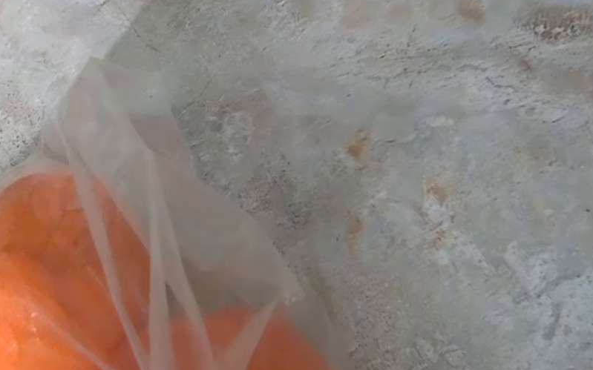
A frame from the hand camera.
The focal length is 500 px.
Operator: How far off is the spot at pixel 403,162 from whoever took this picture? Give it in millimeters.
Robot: Estimated at 183 millimeters.
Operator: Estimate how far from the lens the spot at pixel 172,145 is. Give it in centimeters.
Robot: 18.8 centimeters.
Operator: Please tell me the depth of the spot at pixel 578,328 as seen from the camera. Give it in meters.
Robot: Approximately 0.173 meters.
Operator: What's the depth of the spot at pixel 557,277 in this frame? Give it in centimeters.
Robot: 17.5 centimeters from the camera.
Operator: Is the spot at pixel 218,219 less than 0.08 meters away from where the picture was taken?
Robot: No.
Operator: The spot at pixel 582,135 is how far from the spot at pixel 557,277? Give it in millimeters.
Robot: Somewhere around 42 millimeters.
